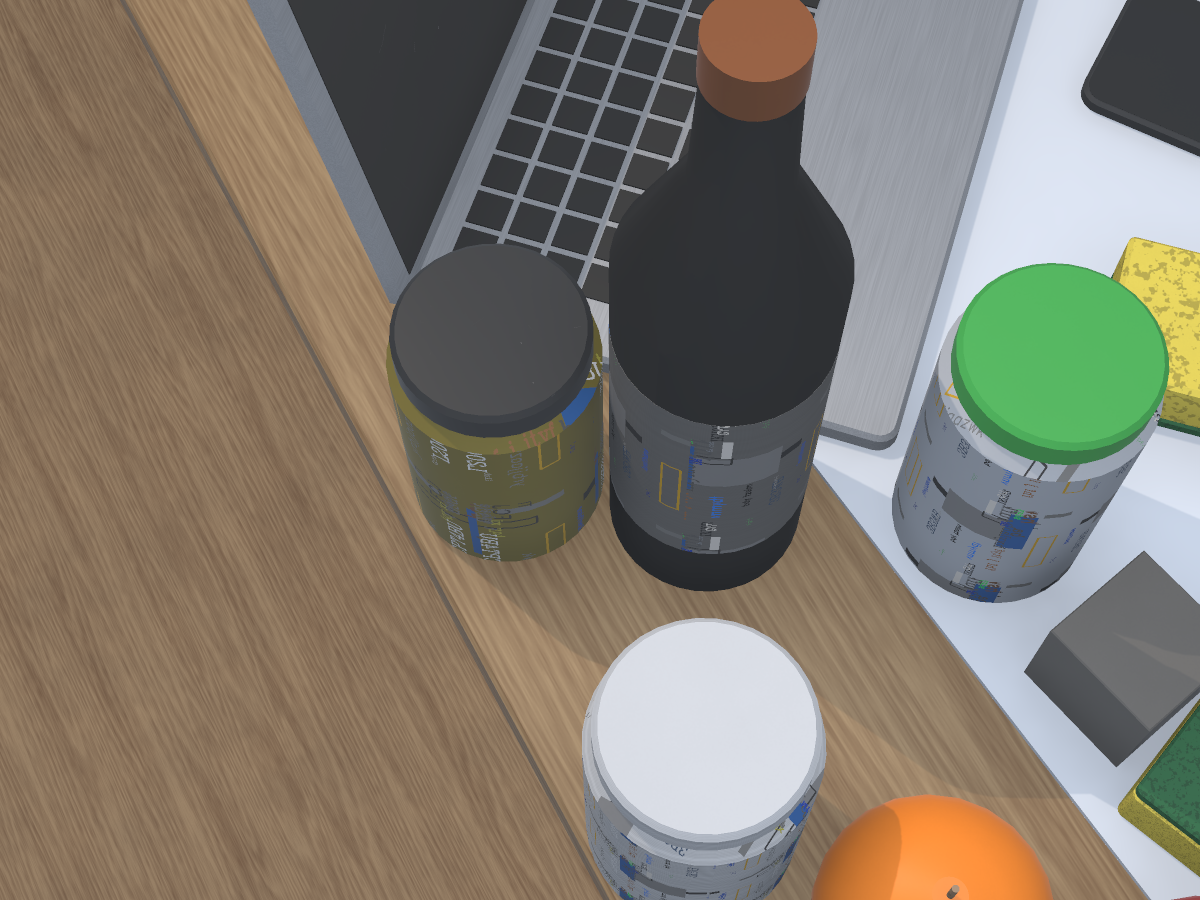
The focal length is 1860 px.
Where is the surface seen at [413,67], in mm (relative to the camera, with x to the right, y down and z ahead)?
(-72, -148, 720)

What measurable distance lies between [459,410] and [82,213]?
3.429ft

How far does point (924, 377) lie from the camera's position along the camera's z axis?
2.502 ft

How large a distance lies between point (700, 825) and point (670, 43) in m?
0.39

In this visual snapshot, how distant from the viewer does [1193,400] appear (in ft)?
2.38

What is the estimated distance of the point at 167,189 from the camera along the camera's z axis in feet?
5.19

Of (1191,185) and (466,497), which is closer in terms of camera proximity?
(466,497)

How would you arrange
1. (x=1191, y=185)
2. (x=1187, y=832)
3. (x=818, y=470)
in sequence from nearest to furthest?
(x=1187, y=832)
(x=818, y=470)
(x=1191, y=185)

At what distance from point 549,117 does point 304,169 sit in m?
0.11

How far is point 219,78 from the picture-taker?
0.83 metres

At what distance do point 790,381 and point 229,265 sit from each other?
1052mm

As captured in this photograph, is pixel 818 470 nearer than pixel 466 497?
No

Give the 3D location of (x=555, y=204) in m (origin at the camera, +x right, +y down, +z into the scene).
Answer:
(-0.019, -0.103, 0.783)

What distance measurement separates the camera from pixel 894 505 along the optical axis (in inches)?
28.51

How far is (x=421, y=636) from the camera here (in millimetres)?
1412

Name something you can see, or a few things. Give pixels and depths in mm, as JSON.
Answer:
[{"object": "bottle", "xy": [726, 316], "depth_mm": 544}, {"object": "jar", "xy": [499, 400], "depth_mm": 621}]

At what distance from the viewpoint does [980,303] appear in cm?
61.6

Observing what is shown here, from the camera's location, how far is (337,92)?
2.173 feet
